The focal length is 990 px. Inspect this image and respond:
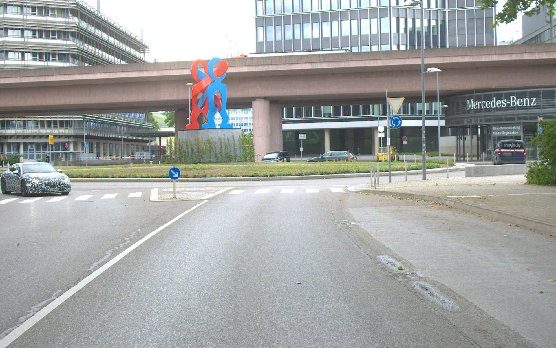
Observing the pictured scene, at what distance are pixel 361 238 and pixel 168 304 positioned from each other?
28.7ft

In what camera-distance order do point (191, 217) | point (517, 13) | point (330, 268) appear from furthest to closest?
point (517, 13)
point (191, 217)
point (330, 268)

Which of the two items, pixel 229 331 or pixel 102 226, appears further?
pixel 102 226

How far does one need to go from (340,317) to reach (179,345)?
1997 millimetres

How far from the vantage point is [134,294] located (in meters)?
10.9

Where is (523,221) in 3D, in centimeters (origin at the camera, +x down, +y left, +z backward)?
(101, -498, -1995)

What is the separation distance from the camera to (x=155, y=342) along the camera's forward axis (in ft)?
26.8

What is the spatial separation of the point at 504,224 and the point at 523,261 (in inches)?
268

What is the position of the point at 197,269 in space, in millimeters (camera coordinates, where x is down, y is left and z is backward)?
(1318, 1050, -13288)

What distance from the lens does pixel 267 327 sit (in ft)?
29.0

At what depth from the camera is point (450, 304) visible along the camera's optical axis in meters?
10.4

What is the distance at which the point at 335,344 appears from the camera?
811 centimetres

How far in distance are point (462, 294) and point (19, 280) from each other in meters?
5.39

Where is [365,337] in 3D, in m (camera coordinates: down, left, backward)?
(1.41, -0.76, -8.44)

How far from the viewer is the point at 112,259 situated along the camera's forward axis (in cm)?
1464

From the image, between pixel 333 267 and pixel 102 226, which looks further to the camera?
pixel 102 226

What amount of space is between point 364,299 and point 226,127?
58.3 metres

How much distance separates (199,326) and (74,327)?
112 cm

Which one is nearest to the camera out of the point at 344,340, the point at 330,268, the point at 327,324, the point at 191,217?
the point at 344,340

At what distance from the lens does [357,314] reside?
9640 mm

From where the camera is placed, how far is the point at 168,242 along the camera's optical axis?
17.2 metres

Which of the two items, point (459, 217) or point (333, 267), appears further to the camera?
point (459, 217)

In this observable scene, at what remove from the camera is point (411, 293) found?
11166 millimetres
